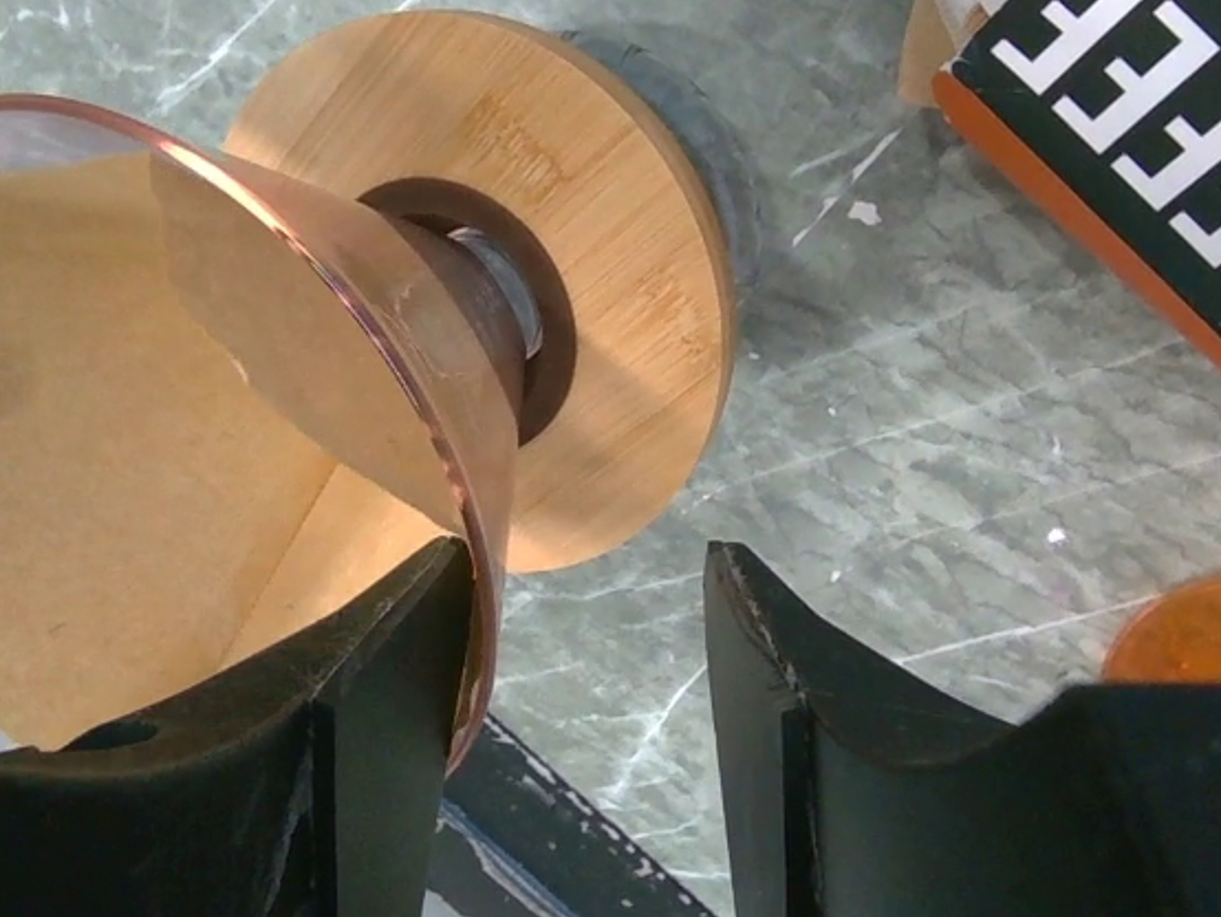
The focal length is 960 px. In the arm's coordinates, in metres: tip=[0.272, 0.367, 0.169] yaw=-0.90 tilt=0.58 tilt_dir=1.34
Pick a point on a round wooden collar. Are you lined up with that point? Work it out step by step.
Round wooden collar: pixel (448, 117)
Going straight down, the gripper lands at: (690, 440)
Error right in the picture ≈ -0.048 m
Error up in the picture ≈ 0.060 m
Picture right, in the arm's axes = (cos(yaw), sin(yaw)) = (cos(-0.90), sin(-0.90)) = (0.622, -0.783)
Picture up, in the arm's axes = (-sin(yaw), cos(yaw)) = (0.783, 0.622)
Move = error right · picture right + error up · picture up = -0.048 · (0.622, -0.783) + 0.060 · (0.783, 0.622) = (0.017, 0.075) m
New position = tip + move = (0.272, 0.367) + (0.017, 0.075) = (0.289, 0.442) m
Distance to move = √(0.017² + 0.075²) = 0.077 m
Lined up (within 0.02 m)? 0.077 ≥ 0.02, so no
